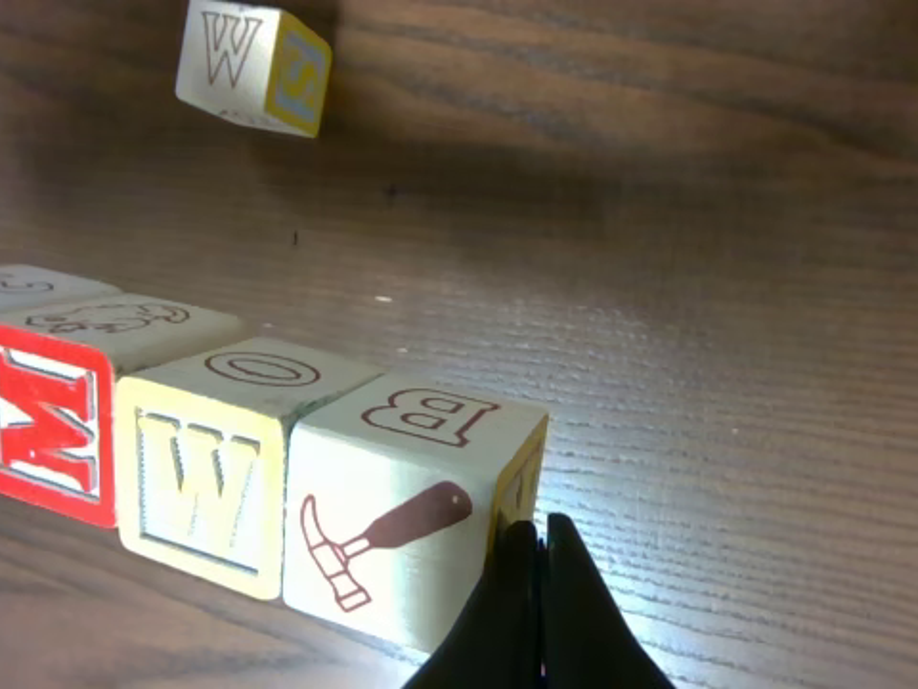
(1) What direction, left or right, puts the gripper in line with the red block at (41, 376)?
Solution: left
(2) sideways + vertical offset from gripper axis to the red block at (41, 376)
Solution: left by 76 millimeters, up by 26 millimeters
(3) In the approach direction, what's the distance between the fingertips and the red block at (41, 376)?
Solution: 14 millimeters
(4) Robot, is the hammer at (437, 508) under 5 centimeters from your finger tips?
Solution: yes
